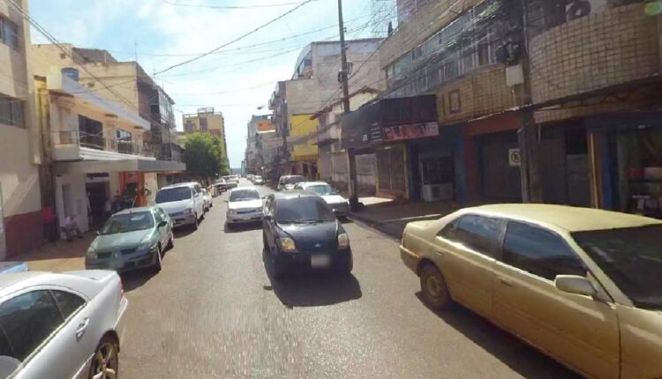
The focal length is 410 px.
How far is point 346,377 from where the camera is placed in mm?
3814

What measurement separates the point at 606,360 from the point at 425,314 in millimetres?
2474

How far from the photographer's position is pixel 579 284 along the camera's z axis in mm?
3182

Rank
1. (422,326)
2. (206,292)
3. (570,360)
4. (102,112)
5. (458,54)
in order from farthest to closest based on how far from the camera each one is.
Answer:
(102,112) > (458,54) > (206,292) > (422,326) > (570,360)

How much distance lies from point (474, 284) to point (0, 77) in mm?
14698

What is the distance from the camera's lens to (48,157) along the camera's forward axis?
591 inches

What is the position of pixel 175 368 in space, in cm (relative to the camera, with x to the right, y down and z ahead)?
(-159, 183, 421)

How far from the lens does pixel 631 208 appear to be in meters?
8.70

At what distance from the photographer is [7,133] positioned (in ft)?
41.2

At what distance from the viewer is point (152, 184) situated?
113 ft

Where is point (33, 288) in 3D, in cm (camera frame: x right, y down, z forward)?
(-225, 75, 313)

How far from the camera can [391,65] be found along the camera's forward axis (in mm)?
20219

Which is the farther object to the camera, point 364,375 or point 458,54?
point 458,54

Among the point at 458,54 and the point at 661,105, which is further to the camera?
the point at 458,54

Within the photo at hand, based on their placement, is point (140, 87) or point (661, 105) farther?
point (140, 87)

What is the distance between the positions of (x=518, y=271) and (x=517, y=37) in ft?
17.9

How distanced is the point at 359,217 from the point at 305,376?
39.7 feet

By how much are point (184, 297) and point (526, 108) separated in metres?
6.82

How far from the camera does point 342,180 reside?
33.2 m

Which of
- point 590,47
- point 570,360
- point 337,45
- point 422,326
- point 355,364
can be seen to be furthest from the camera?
point 337,45

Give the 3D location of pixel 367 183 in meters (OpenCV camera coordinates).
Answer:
(2.46, -0.39, 27.78)

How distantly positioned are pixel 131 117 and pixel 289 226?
20738mm

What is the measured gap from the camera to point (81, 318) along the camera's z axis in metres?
3.41
